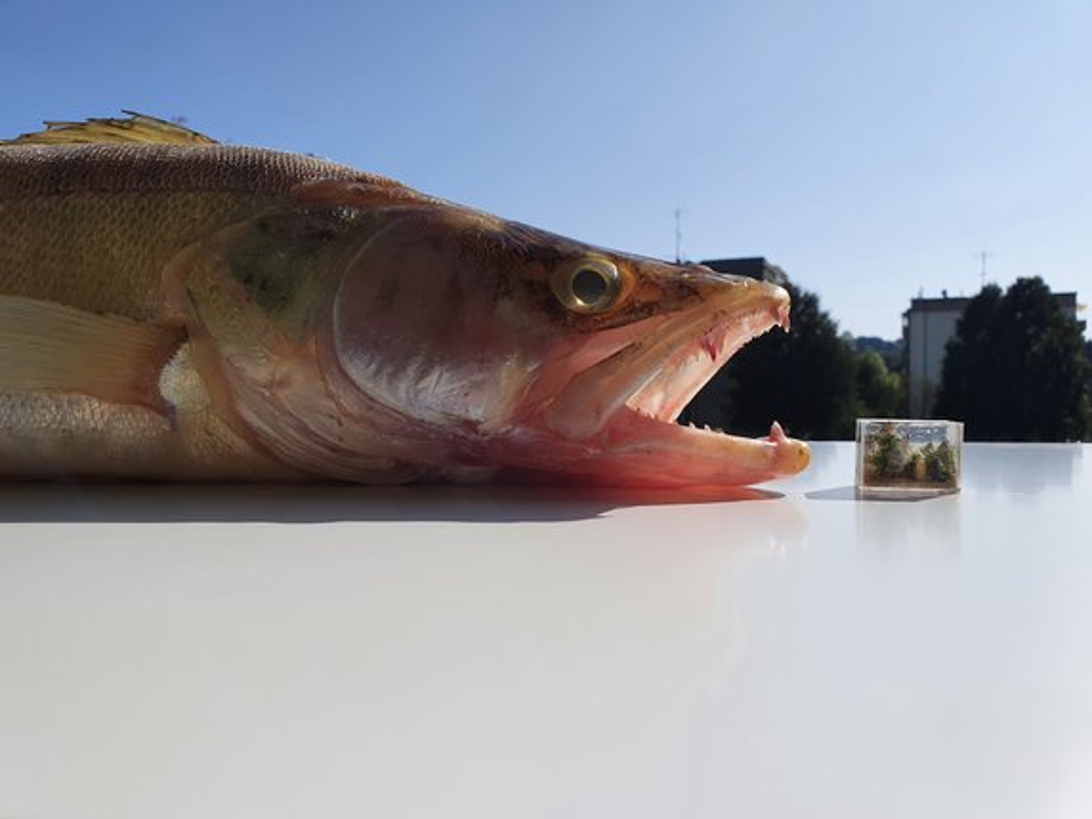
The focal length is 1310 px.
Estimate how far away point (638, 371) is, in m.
0.35
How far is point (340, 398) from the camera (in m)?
0.35
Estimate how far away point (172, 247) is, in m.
0.37
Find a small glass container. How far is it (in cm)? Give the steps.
Position in the image: (907, 457)
Endpoints: (858, 459), (961, 455)
Span in the image = sqrt((961 - 858)^2 + (459 - 455)^2) = 103 px
Physical span ≈ 3.0 cm
Depth = focal length * physical span / span in the image = 1310 * 3.0 / 103 = 38.2 cm
